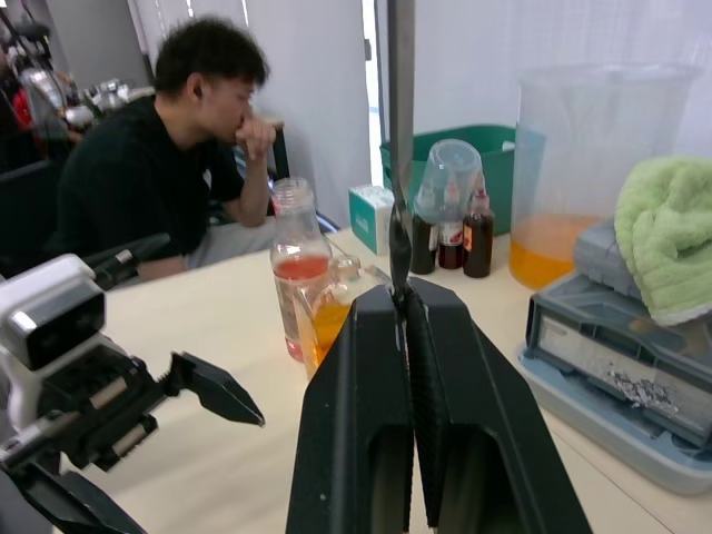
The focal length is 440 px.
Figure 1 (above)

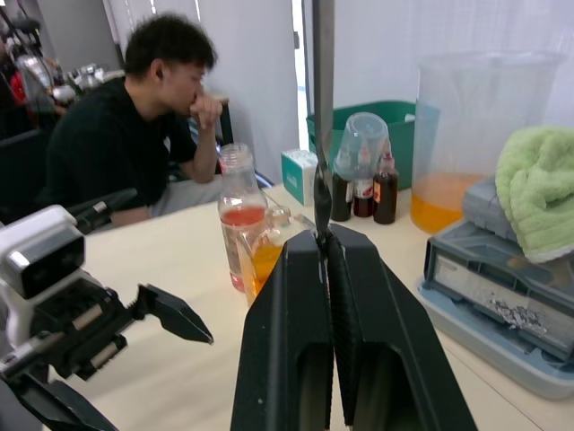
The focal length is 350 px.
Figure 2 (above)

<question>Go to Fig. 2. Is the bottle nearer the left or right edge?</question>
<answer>right</answer>
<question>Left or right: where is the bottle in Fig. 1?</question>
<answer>right</answer>
